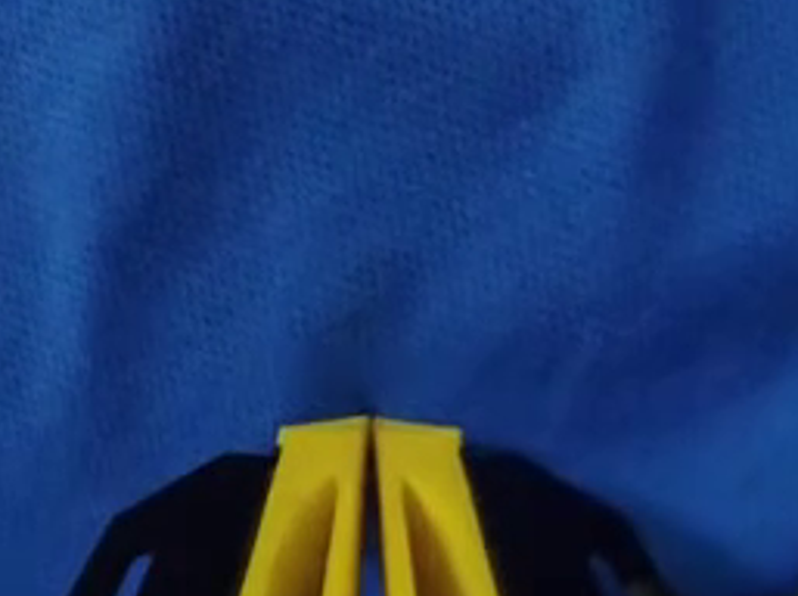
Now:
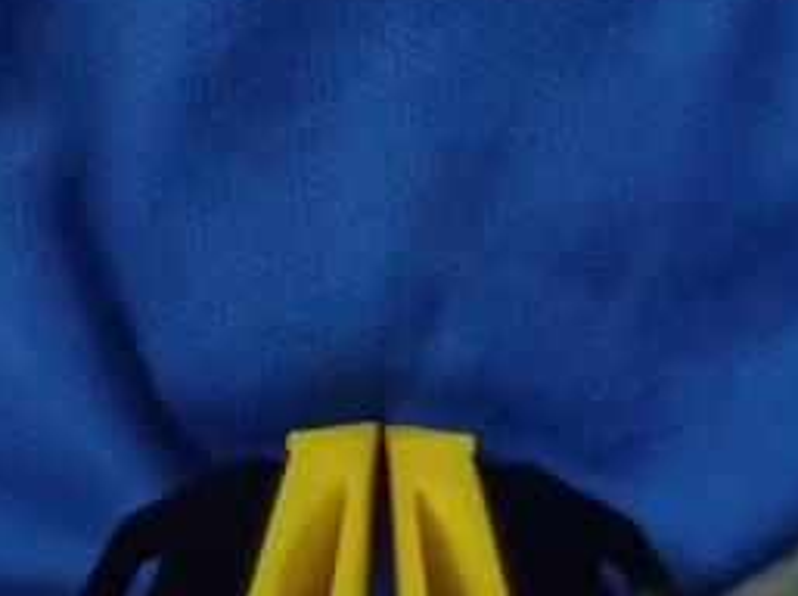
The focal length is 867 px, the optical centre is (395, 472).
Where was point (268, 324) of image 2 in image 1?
[215, 455]
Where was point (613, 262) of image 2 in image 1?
[548, 359]
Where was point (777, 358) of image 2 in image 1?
[735, 434]
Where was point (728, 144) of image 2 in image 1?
[658, 223]
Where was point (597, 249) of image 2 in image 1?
[530, 349]
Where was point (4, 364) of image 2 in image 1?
out of view
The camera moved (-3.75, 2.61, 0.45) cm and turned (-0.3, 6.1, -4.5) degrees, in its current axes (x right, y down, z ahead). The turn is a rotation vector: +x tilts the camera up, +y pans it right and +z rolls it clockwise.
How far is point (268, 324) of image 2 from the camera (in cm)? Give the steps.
Match in image 1: (215, 455)
Lens distortion: small
Without the rotation = (215, 455) rotated by (0.3, -6.1, 4.5) degrees = (118, 432)
Disparity in x = 118 - 268 = -150 px
Pixels from centre = 118 - 395 = -277 px
Depth = (focal length * move right - pixels from centre * move ahead) / disparity = (867 * (-3.75) - (-277) * 0.45) / (-150) = (-3251.25 - (-124.65)) / (-150) = -3126.6 / (-150) = 20.8 cm
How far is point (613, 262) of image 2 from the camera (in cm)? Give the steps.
Match in image 1: (548, 359)
Lens distortion: small
Without the rotation = (548, 359) rotated by (0.3, -6.1, 4.5) degrees = (463, 365)
Disparity in x = 463 - 613 = -150 px
Pixels from centre = 463 - 395 = 68 px
Depth = (focal length * move right - pixels from centre * move ahead) / disparity = (867 * (-3.75) - 68 * 0.45) / (-150) = (-3251.25 - 30.6) / (-150) = -3281.85 / (-150) = 21.9 cm
